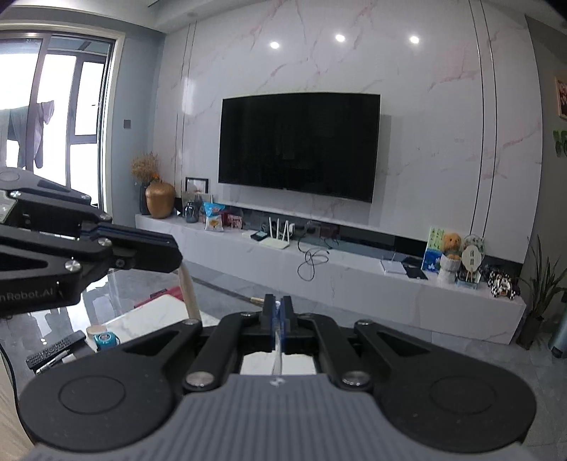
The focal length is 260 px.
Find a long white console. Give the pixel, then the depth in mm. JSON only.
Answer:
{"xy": [354, 270], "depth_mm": 1581}

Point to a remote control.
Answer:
(53, 351)

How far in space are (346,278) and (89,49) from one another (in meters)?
4.501

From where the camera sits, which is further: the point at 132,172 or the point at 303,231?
the point at 132,172

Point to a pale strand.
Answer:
(277, 358)

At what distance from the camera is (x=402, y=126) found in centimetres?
146.9

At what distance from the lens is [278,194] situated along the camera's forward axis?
199.3cm

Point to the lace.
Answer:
(190,296)

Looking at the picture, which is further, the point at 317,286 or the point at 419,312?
the point at 317,286

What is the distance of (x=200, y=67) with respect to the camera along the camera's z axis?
2052 millimetres

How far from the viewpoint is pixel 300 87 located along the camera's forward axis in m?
1.704

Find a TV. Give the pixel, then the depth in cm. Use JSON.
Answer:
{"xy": [298, 145], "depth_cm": 171.9}

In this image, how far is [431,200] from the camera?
1.497 m

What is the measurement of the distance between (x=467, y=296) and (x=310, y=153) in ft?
4.470

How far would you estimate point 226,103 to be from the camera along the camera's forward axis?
188.6 cm

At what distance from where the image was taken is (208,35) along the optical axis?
6.321ft

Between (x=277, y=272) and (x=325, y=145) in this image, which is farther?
(x=277, y=272)

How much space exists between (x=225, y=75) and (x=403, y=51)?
146.1cm

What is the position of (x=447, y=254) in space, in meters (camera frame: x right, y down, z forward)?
(1.054, 0.093, 1.417)

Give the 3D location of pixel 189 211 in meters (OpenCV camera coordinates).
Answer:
(-0.829, -0.256, 2.350)

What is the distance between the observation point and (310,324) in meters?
0.103

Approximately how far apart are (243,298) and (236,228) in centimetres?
65.8

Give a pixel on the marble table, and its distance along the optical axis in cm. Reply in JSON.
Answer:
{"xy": [156, 316], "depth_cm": 81.2}
